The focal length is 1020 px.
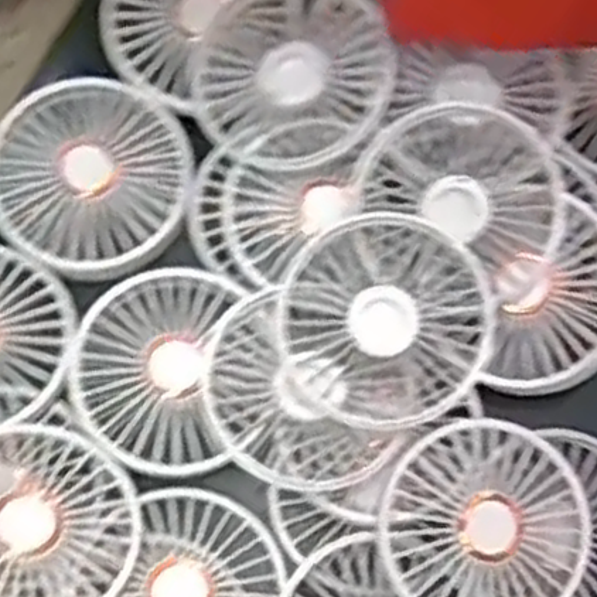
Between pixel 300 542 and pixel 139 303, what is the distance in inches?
4.91

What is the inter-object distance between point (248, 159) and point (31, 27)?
0.439 ft

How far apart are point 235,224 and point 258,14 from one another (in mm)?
98

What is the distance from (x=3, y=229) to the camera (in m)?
0.457

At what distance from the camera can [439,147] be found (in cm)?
44.7

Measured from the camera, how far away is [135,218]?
45.7cm

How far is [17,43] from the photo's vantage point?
49.8cm

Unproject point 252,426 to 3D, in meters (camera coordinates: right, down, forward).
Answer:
(-0.019, 0.054, 0.428)

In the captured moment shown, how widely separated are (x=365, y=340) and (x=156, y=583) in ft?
0.434

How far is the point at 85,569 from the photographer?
1.334ft

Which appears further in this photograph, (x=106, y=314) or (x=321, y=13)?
(x=321, y=13)

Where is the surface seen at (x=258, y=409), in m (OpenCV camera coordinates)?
(-0.017, 0.047, 0.429)

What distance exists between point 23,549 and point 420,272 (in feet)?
0.660

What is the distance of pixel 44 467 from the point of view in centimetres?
43.1

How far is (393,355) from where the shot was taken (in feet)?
1.382

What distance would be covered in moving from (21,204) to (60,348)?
0.220 ft

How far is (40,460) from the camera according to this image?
429mm

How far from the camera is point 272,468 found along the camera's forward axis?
424 mm

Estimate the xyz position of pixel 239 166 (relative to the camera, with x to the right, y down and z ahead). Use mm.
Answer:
(-26, -58, 460)
